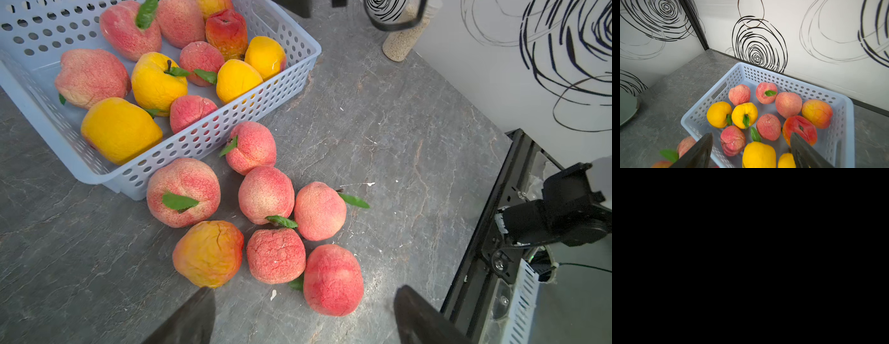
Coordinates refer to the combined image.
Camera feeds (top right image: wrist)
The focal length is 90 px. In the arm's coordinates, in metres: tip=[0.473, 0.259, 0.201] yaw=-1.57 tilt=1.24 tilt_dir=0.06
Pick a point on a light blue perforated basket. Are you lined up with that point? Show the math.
Light blue perforated basket: at (765, 75)
Spot straight below the gripper: (761, 157)
Gap right in the image ~ 0.027 m
Gap up in the image ~ 0.216 m
Image right, in the arm's axes = (cos(yaw), sin(yaw)) = (cos(-1.57), sin(-1.57)) = (0.001, -1.000)
Image up, in the arm's axes = (-sin(yaw), cos(yaw)) = (1.000, 0.001)
Move = gap right * image right + gap up * image up = 0.027 * (0.001, -1.000) + 0.216 * (1.000, 0.001) = (0.216, -0.027) m
New position = tip + move = (0.473, 0.259) + (0.216, -0.027) = (0.689, 0.232) m
Length of the move = sqrt(0.216**2 + (-0.027)**2) = 0.218 m
Lined up (within 0.02 m)? 0.218 >= 0.02, so no
